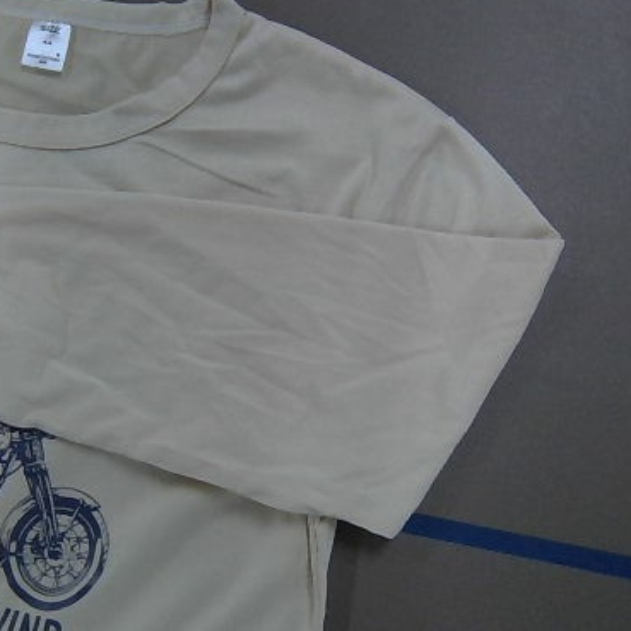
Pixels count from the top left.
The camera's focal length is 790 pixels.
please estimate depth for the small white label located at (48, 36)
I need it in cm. The small white label located at (48, 36) is at a depth of 39.9 cm.
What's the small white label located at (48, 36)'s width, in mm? The width across the small white label located at (48, 36) works out to 22 mm.
